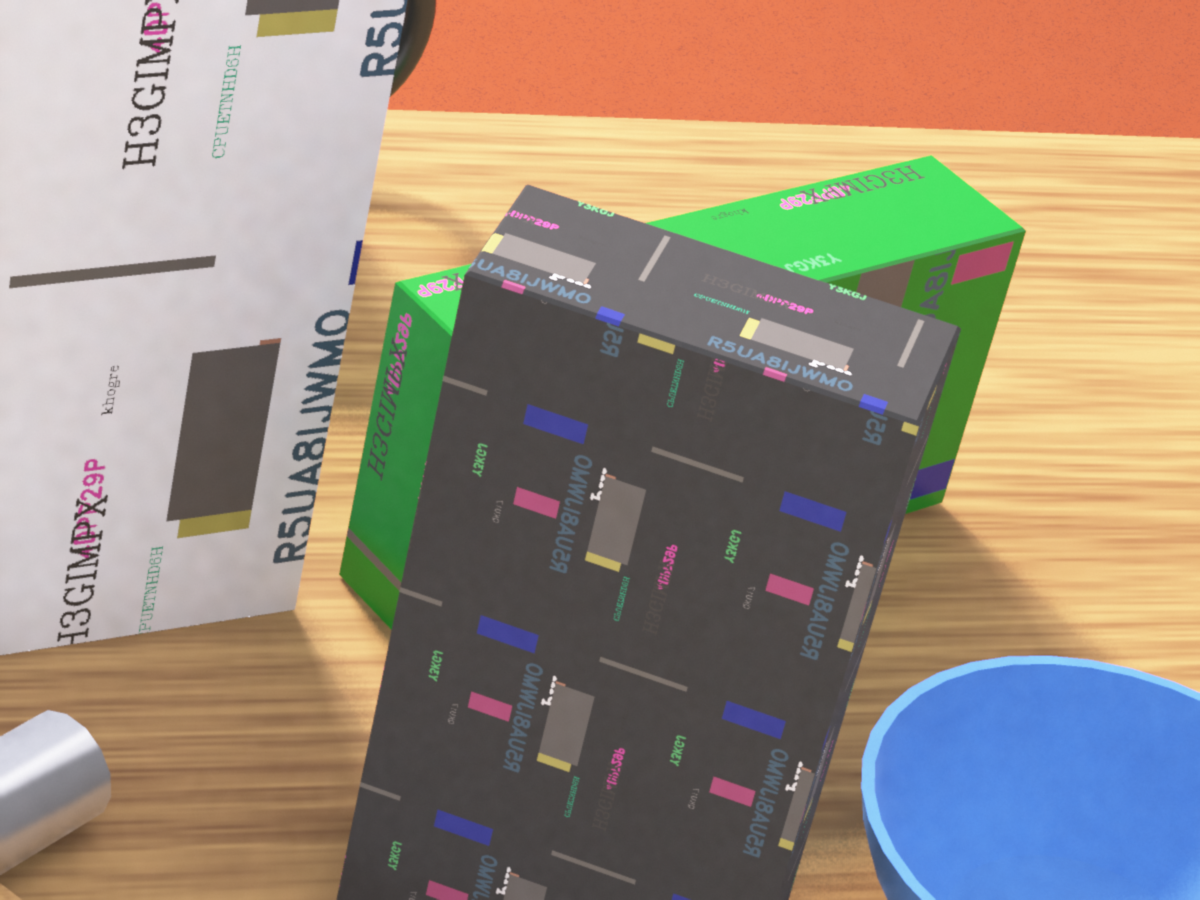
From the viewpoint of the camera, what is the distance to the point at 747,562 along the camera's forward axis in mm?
732

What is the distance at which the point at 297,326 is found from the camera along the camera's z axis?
845mm

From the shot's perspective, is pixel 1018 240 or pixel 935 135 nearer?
pixel 1018 240

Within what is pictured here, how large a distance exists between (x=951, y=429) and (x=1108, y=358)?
4.53 inches

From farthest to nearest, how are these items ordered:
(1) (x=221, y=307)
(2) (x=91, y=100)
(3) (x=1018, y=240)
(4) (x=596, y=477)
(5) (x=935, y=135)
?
1. (5) (x=935, y=135)
2. (3) (x=1018, y=240)
3. (1) (x=221, y=307)
4. (2) (x=91, y=100)
5. (4) (x=596, y=477)

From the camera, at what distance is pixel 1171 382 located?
3.512 feet

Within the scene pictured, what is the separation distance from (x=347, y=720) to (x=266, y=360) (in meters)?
0.091

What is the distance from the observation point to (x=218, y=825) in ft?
2.731

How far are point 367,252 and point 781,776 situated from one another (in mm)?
329

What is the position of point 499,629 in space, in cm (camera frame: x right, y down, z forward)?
(-2.1, 3.8, 76.0)

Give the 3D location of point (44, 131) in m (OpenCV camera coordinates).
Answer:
(-0.120, -0.069, 0.779)

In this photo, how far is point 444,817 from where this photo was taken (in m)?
0.791

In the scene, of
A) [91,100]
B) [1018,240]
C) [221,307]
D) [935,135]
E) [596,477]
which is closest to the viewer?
[596,477]

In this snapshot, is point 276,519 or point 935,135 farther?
point 935,135

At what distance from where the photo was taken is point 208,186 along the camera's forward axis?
808mm

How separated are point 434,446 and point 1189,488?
1.147 feet

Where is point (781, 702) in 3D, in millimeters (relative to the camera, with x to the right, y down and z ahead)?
(38, 52, 748)

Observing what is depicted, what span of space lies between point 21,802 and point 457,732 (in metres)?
0.099

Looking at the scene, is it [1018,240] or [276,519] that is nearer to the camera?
[276,519]

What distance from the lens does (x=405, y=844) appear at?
0.798 m

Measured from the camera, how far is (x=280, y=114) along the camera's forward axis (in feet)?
2.642

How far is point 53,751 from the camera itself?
0.803 meters

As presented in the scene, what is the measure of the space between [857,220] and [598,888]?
0.722 feet
